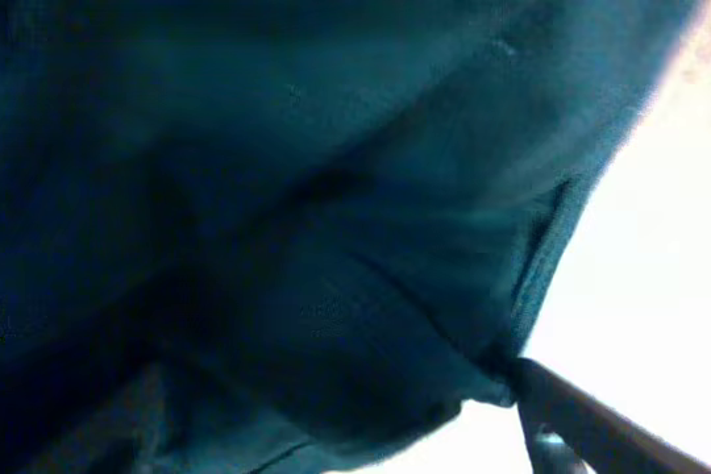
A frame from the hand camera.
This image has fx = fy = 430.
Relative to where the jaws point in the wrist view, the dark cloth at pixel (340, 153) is 51 millimetres up.
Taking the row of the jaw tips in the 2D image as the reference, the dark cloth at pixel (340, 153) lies above it.
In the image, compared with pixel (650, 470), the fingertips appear higher.
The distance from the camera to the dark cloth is 83 millimetres.
